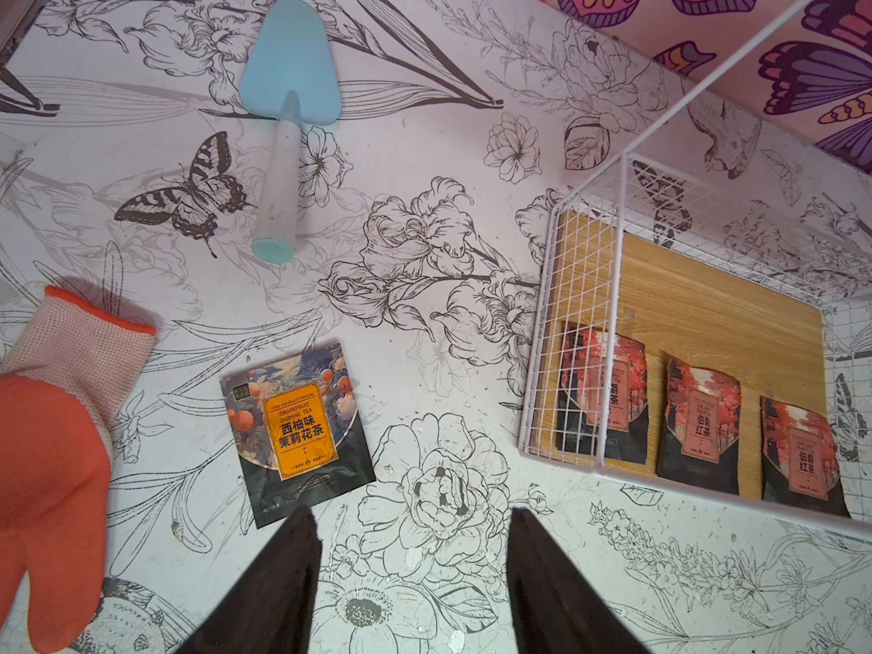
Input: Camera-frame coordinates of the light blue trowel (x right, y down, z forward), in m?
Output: (-0.095, -0.165, 0.276)
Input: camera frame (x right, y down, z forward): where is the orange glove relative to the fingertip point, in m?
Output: (-0.221, 0.014, 0.106)
